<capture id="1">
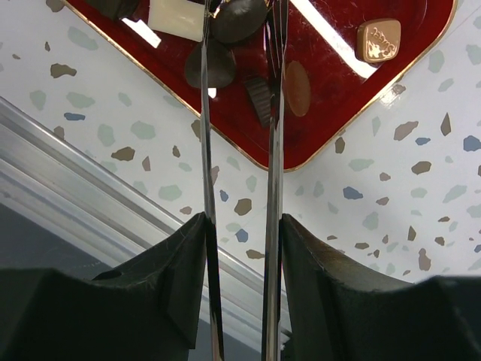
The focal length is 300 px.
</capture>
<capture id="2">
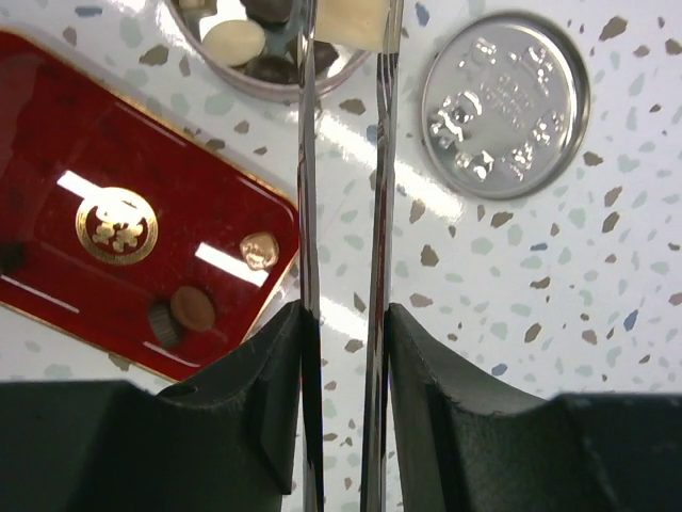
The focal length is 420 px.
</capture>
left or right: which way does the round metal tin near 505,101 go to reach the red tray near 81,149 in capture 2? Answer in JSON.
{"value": "left"}
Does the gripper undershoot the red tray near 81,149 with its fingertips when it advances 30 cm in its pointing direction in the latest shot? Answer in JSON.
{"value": false}
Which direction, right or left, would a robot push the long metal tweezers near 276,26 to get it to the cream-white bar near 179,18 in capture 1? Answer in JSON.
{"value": "left"}
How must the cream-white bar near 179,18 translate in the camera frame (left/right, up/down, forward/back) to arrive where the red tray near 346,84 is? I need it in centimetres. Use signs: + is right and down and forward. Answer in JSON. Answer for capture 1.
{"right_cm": 11.5, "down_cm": 2.9, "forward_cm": 3.4}
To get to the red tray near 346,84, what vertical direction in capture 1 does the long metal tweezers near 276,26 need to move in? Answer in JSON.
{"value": "down"}
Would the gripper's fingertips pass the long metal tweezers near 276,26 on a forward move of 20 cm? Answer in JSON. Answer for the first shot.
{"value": true}
